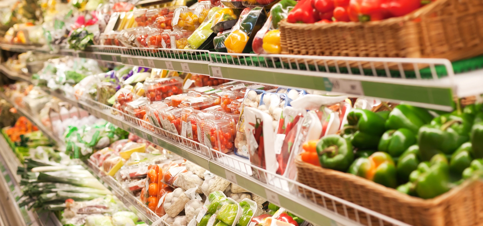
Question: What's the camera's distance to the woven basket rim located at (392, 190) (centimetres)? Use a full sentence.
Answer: The woven basket rim located at (392, 190) sits 97 cm from the camera.

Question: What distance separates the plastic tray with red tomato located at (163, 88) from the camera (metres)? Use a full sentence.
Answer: In this image, the depth of the plastic tray with red tomato located at (163, 88) is roughly 2.26 m.

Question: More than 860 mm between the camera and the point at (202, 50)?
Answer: yep

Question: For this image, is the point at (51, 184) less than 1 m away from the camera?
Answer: nope

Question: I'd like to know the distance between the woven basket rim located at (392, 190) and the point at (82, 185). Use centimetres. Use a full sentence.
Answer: Going straight from the woven basket rim located at (392, 190) to the point at (82, 185) covers 218 cm.

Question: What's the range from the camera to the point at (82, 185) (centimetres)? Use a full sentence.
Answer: Looking through the camera, the point at (82, 185) is about 280 cm away.

